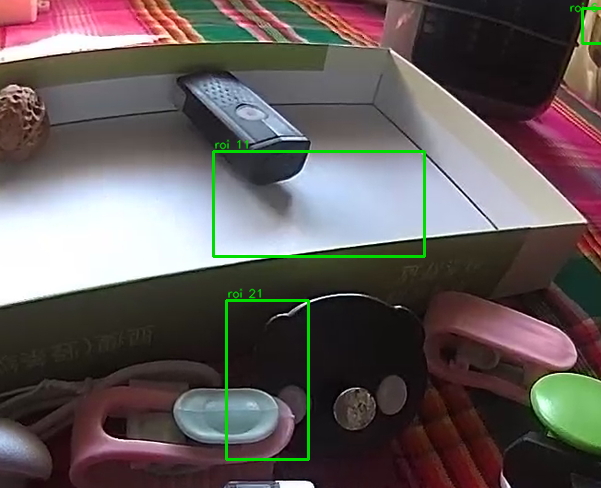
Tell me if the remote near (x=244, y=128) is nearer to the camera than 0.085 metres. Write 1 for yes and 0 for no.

0

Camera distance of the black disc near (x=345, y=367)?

0.133 metres

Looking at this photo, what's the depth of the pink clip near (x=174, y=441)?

0.110 metres

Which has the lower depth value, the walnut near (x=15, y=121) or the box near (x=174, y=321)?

the box

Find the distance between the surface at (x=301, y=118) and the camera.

0.273 metres

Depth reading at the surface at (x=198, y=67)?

0.247 metres

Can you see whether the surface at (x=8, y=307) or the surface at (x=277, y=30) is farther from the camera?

the surface at (x=277, y=30)

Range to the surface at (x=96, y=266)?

0.170 metres

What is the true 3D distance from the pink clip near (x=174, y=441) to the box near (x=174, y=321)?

0.032 metres

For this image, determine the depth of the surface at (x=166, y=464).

0.110 metres

